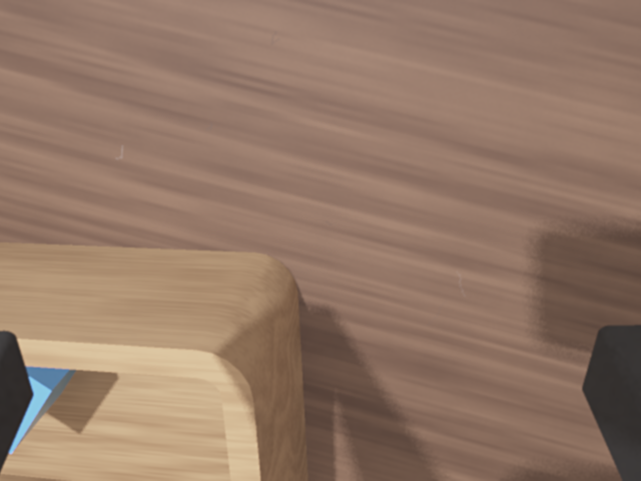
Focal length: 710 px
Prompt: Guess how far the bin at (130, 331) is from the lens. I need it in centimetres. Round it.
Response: 17 centimetres

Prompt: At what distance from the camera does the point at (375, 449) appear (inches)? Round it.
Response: 9 inches

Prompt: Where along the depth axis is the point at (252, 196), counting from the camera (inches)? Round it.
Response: 8 inches

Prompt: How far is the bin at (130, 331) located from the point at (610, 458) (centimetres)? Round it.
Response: 15 centimetres

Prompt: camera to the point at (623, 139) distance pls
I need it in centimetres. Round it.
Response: 18 centimetres

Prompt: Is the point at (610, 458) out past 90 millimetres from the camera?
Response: yes

